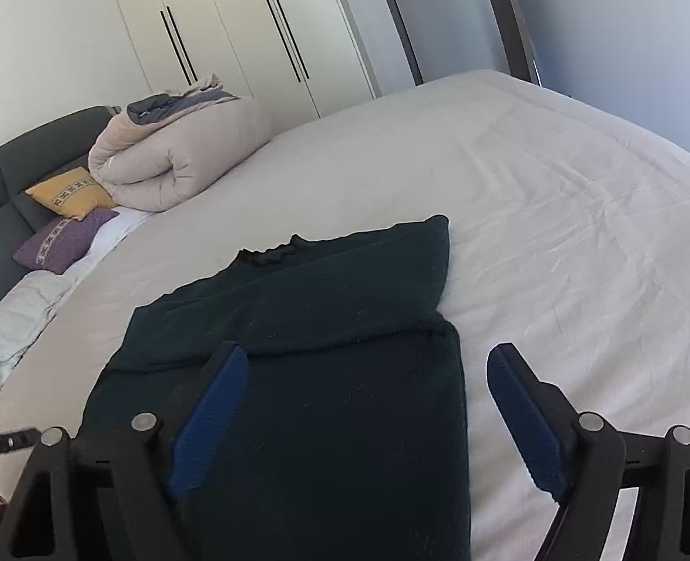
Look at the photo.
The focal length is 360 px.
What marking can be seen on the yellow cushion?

It has a decorative patterned band running across it.

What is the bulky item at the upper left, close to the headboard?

It is a rolled or folded pale duvet.

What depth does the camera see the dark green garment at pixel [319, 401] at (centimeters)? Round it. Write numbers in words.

thirty centimetres

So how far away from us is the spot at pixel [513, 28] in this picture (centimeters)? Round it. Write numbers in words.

one hundred sixty-six centimetres

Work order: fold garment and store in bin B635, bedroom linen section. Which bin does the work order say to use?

Bin B635

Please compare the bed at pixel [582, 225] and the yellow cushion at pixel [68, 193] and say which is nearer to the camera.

the bed

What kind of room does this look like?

It looks like a bedroom.

